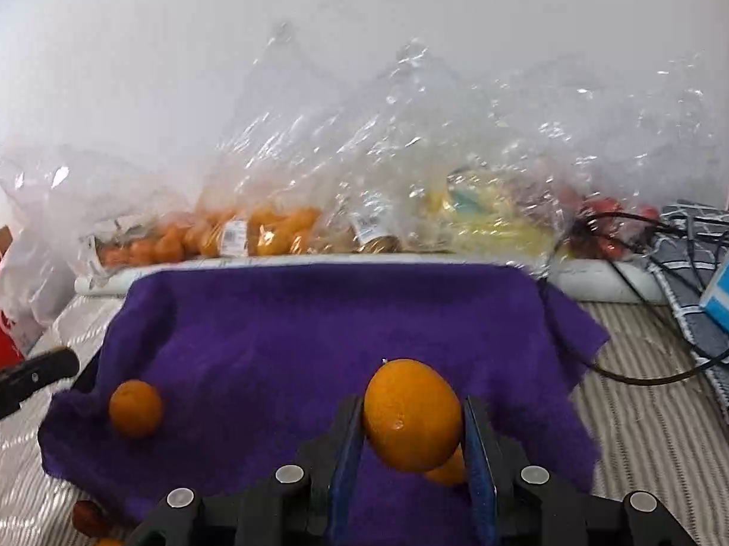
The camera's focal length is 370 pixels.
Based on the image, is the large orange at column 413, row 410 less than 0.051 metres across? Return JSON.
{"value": true}
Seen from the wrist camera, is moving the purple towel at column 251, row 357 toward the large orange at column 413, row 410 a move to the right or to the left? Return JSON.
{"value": "right"}
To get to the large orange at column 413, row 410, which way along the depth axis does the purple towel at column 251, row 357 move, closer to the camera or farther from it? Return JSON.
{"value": "closer"}
